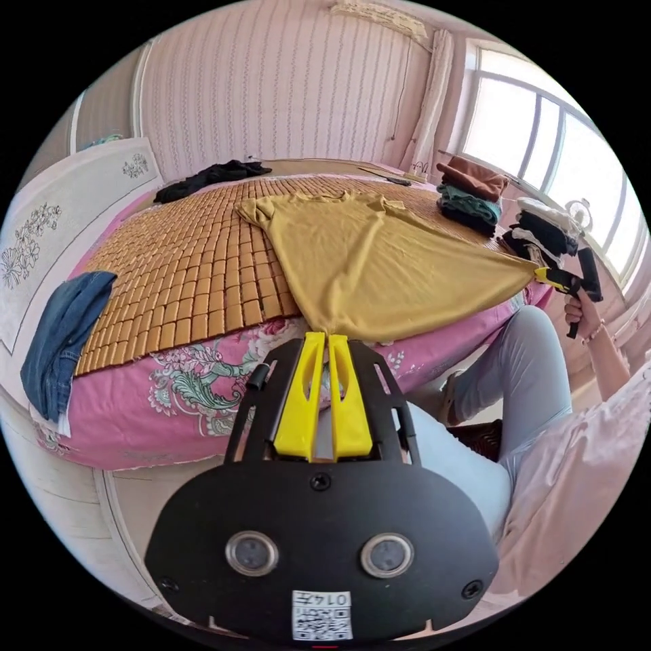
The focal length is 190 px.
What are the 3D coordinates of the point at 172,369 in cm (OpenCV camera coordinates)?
(-20.8, 5.1, 20.3)

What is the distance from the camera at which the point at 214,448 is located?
9.38 inches

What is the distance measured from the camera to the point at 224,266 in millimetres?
317

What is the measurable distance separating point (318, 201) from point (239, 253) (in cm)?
35.4

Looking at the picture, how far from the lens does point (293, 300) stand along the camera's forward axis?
275 millimetres

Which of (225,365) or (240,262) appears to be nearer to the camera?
(225,365)

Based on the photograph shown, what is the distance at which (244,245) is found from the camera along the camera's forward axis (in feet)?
1.168

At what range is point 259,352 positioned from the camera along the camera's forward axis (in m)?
0.230

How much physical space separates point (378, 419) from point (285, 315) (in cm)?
21.3

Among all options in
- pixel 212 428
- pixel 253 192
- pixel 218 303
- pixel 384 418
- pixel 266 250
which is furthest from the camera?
pixel 253 192

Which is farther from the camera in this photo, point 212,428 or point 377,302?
point 377,302

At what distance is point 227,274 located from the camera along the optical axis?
0.989 ft

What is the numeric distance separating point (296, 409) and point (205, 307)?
0.264m

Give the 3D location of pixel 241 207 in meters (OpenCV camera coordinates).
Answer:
(-0.256, -0.370, 0.463)

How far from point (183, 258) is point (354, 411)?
0.455m

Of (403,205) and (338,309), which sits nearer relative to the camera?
(338,309)

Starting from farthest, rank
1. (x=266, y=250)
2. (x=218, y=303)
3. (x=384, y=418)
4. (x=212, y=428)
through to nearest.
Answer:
(x=266, y=250)
(x=218, y=303)
(x=212, y=428)
(x=384, y=418)

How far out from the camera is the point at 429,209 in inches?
27.29

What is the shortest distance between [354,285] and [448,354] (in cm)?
21.8

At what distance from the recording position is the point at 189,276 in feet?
0.964

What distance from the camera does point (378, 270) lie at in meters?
0.338

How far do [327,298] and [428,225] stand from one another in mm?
483

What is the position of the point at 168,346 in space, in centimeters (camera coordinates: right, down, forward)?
(-22.5, 2.1, 21.3)
